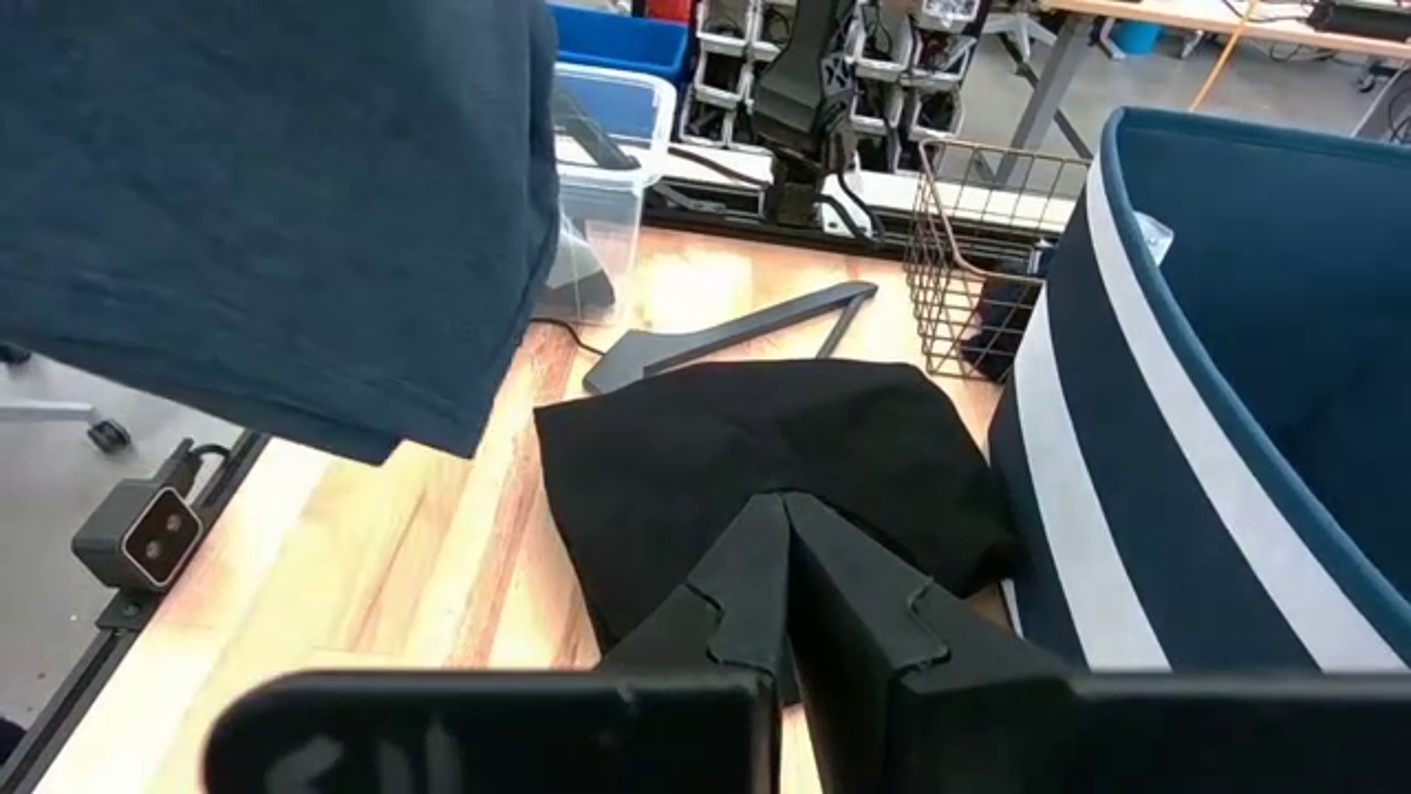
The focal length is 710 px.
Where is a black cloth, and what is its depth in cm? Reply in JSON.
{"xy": [717, 433], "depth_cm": 45.0}
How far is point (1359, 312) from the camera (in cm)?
44.0
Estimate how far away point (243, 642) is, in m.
0.385
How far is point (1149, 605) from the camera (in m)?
0.278
